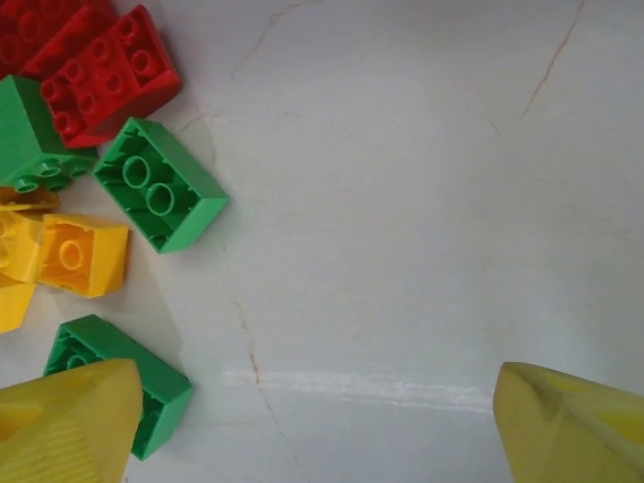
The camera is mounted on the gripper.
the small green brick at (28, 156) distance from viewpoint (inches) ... 7
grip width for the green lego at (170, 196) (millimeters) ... 35
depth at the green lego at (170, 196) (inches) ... 7
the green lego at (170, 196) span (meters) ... 0.05
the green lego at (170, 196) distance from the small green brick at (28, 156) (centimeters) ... 6
